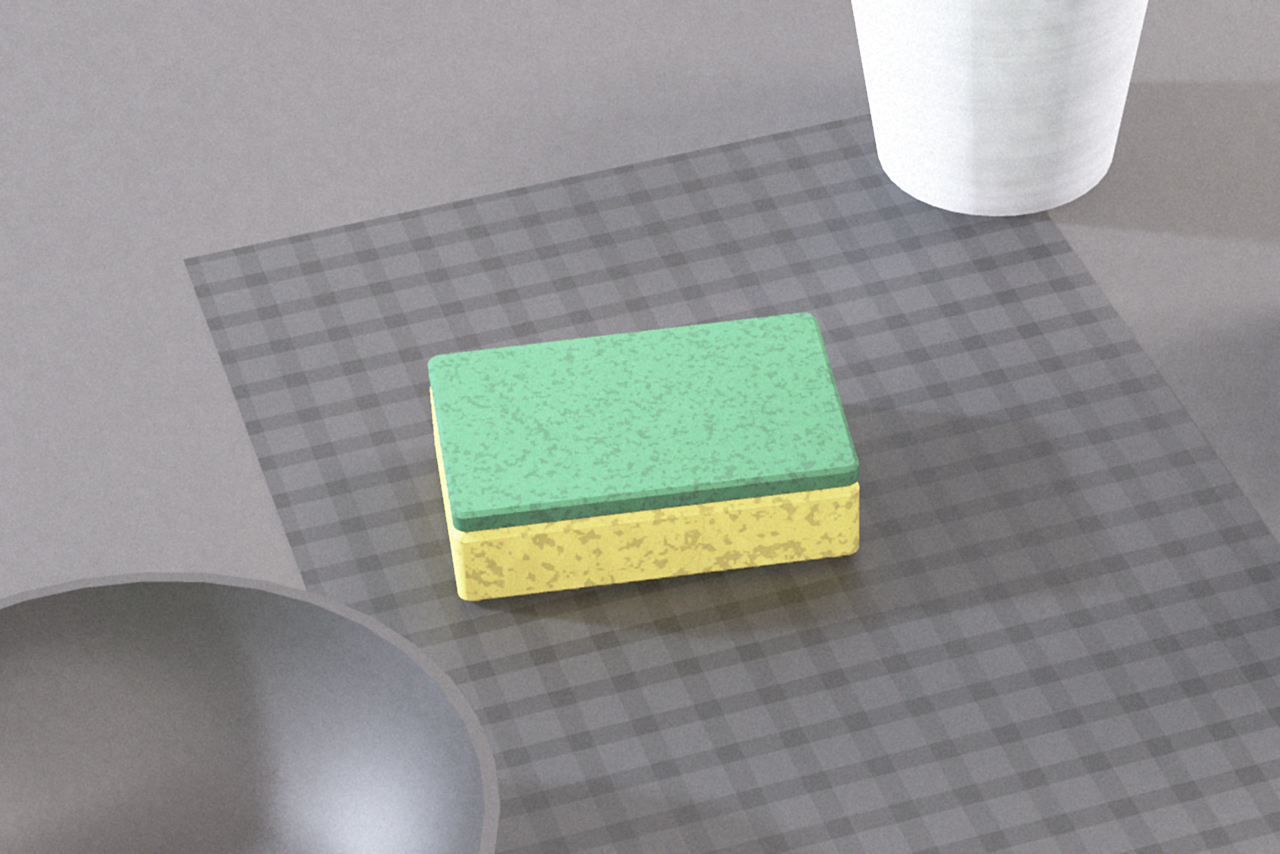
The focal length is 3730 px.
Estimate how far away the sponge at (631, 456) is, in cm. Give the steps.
Physical span ≈ 9.3 cm
Edges: (441, 479), (848, 430)
Span in pixels = √((848 - 441)² + (479 - 430)²) = 410 px
Depth = focal length · physical span / span in pixels = 3730 · 9.3 / 410 = 84.6 cm
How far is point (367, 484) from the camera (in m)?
0.882
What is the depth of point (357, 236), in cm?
96.0
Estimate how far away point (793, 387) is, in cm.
86.0
